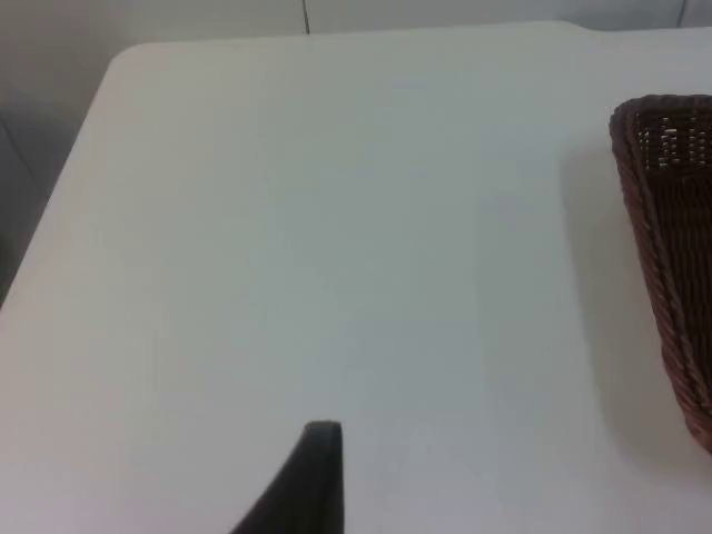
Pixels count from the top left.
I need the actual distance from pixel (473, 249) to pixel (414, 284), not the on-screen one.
roughly 5.7 cm
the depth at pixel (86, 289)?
Estimated at 51.2 cm.
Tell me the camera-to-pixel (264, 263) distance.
The camera is 52.2 cm from pixel (264, 263).
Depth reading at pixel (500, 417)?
Pixel (500, 417) sits about 42.9 cm away.
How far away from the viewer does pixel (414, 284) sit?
About 50.1 cm from the camera.
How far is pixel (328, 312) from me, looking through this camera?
48.8 cm or so.
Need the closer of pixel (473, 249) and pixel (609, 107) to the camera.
Closer: pixel (473, 249)
